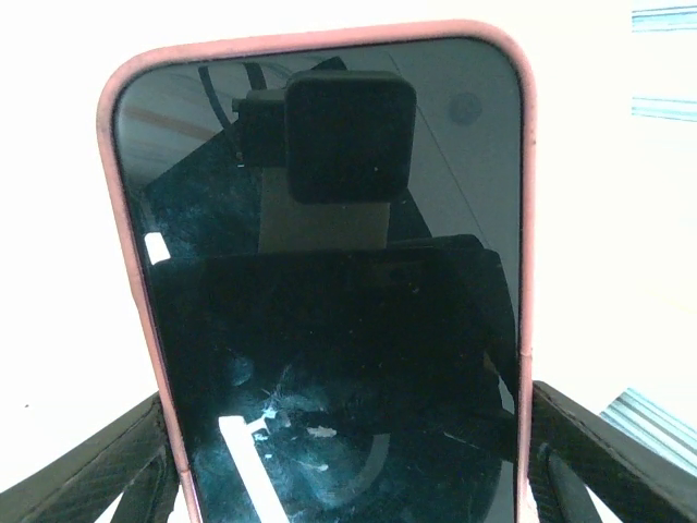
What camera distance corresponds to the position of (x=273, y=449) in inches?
3.28

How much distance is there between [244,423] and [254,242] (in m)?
0.036

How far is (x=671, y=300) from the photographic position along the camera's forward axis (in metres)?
0.532

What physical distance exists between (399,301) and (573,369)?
2.026 ft

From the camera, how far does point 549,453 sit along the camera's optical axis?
81 millimetres

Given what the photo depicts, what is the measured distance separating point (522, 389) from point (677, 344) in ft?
2.126

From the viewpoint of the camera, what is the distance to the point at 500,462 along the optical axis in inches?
3.39

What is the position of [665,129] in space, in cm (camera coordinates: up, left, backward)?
(12.5, -31.1, -40.6)

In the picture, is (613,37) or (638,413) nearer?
(613,37)

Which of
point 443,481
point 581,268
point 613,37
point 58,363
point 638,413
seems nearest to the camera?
point 443,481

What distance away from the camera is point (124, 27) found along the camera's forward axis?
0.699 ft

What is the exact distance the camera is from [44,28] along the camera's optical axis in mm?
200

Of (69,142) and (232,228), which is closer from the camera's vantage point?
(232,228)

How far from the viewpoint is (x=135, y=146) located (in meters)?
0.068

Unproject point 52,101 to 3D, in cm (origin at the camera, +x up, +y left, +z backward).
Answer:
(7.9, 14.8, -21.2)

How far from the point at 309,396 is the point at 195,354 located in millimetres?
23

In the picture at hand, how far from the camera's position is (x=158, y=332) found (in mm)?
76
